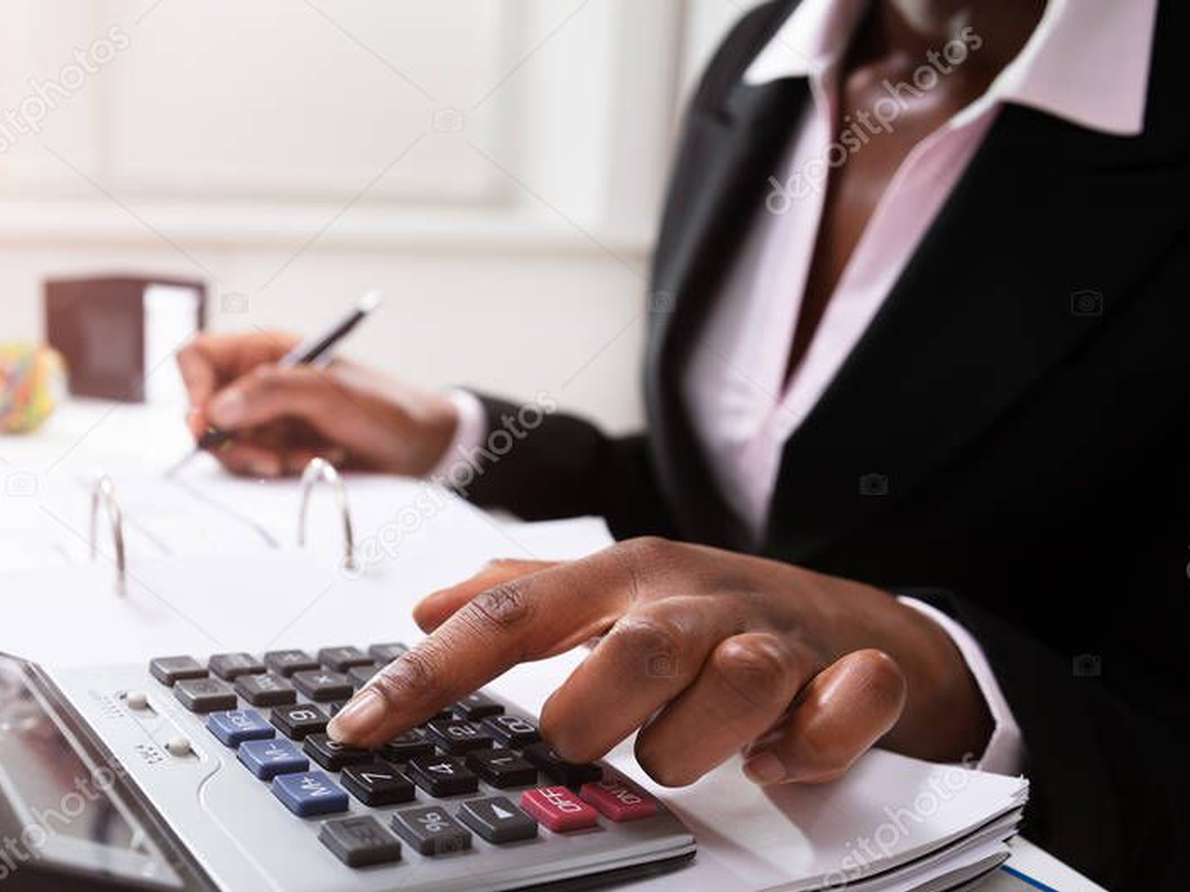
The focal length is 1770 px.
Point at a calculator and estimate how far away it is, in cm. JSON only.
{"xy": [227, 791], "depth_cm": 41.8}
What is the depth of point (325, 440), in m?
0.78
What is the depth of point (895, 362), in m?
0.68
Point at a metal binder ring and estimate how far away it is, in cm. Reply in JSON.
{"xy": [115, 522], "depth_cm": 55.3}
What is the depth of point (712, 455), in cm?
83.2
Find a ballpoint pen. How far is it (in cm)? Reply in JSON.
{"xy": [294, 358], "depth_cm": 78.4}
